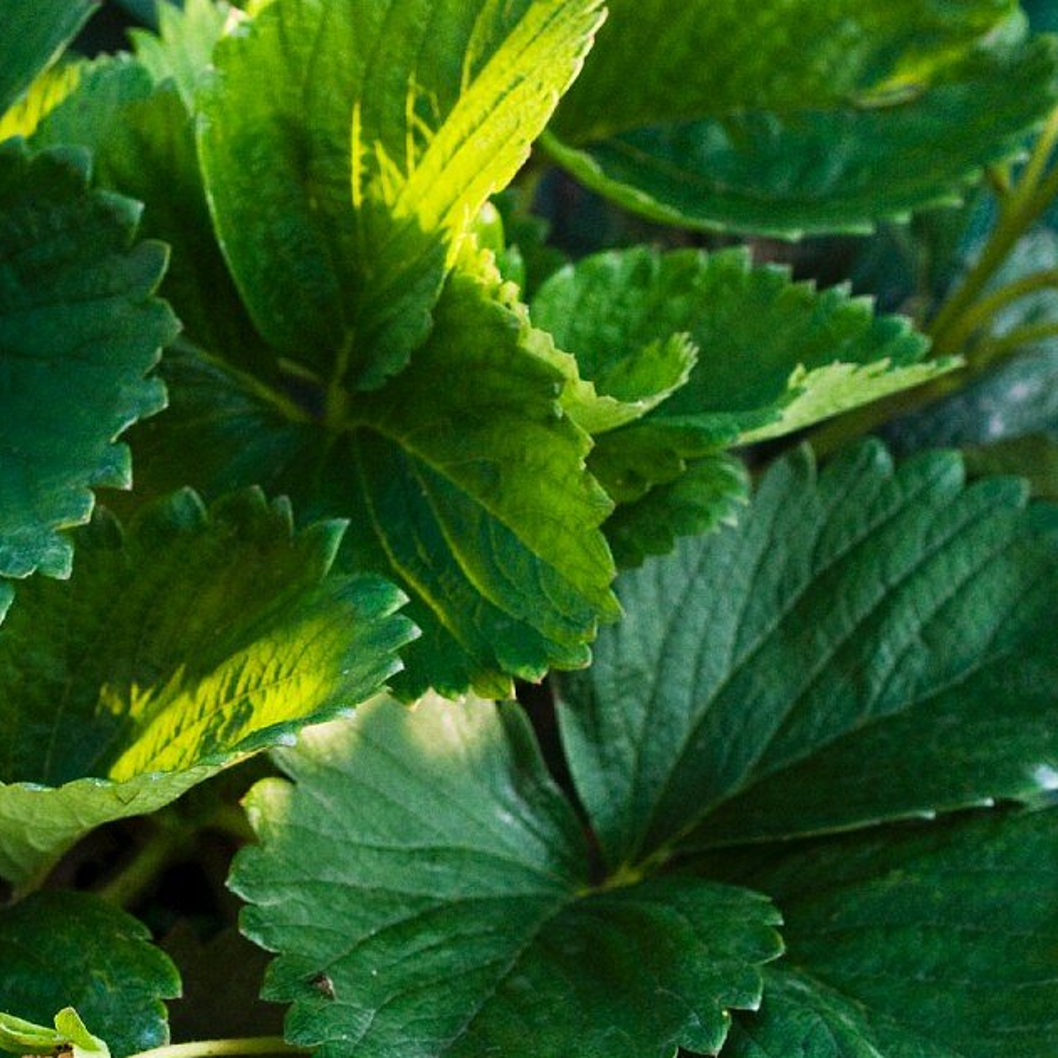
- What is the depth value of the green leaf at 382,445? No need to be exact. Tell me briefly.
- About 16 inches.
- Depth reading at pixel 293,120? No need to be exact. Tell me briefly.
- Roughly 16 inches.
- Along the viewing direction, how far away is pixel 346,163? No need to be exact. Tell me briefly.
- About 16 inches.
